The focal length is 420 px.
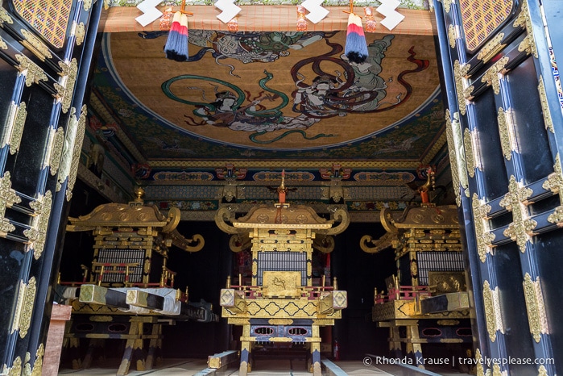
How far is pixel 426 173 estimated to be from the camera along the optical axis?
29.1 ft

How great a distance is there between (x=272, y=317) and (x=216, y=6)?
143 inches

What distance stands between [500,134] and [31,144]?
3.32 meters

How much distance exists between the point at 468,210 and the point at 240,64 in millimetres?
3807

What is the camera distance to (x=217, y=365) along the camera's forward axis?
4141 mm

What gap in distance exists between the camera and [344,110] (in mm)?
7180

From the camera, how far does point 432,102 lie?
685 cm

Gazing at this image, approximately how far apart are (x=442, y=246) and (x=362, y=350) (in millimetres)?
3068

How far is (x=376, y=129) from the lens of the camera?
25.8ft

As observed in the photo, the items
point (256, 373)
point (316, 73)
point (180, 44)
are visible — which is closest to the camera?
point (180, 44)

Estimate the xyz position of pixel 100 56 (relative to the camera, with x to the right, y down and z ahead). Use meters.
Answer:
(-2.40, -1.74, 5.63)

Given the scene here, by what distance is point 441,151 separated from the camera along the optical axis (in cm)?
825

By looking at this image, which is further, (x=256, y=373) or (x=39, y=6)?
(x=256, y=373)

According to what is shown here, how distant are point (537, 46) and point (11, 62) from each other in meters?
3.45

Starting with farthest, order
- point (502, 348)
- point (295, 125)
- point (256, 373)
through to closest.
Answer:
point (295, 125) > point (256, 373) > point (502, 348)

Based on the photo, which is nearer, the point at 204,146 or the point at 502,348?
the point at 502,348

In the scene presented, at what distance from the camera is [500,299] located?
9.43 feet

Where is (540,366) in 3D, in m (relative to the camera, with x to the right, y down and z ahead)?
(1.51, 1.04, 2.47)

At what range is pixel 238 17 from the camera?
12.8 feet

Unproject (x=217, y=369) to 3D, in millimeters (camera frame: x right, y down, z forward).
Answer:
(-653, 1865, 4359)

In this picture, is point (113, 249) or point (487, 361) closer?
point (487, 361)

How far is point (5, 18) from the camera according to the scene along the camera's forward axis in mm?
2852

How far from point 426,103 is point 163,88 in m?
4.20
